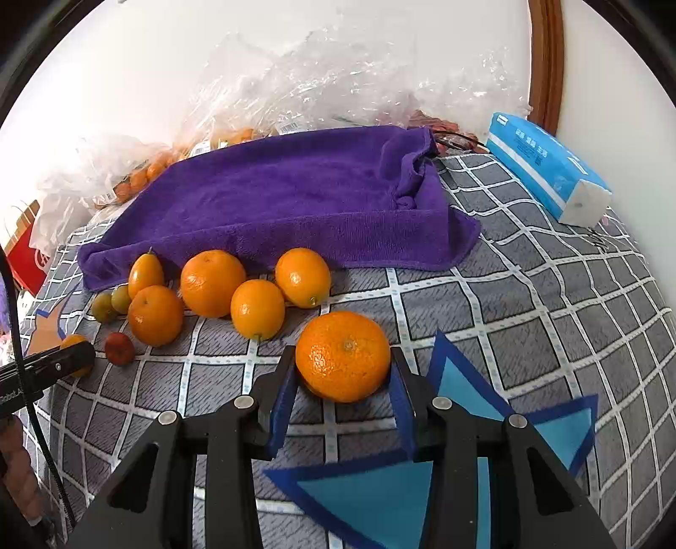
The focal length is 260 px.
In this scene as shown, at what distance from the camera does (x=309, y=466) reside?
0.093 meters

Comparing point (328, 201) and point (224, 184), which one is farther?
point (224, 184)

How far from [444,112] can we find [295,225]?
0.340 metres

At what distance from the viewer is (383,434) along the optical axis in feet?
0.333

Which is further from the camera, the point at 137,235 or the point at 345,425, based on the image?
the point at 137,235

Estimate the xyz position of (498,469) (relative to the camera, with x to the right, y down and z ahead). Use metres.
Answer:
(0.043, 0.050, 0.049)

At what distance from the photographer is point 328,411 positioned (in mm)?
111

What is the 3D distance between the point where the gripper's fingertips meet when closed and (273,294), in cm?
5.0

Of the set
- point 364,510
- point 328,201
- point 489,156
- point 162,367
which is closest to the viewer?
point 364,510

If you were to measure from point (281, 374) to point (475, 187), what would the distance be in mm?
245

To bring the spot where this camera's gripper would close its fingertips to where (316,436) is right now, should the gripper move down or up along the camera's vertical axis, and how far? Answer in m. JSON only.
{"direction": "down", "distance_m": 0.031}

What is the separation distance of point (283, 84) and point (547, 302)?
41.6 centimetres

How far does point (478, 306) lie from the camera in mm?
134

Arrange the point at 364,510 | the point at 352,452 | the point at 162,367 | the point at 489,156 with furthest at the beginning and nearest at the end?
the point at 489,156
the point at 162,367
the point at 352,452
the point at 364,510

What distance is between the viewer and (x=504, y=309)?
12.9 centimetres

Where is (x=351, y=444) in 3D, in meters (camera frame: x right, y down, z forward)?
(0.004, 0.069, 0.099)

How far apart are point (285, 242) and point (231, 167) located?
0.222 meters

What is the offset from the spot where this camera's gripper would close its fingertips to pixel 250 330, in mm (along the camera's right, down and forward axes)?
(-50, -14, 0)

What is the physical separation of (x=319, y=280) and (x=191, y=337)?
0.091 metres

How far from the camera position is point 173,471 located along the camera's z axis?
0.042 meters

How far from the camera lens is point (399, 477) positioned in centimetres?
8.5

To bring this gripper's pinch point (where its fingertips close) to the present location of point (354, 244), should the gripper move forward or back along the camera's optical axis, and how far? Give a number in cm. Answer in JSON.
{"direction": "forward", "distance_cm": 2.6}

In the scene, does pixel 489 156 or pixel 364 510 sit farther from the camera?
pixel 489 156

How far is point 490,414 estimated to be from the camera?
0.098 meters

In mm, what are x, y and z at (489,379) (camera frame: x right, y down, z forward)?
(73, 46, 109)

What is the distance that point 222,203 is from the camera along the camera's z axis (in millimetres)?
245

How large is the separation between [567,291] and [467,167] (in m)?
0.181
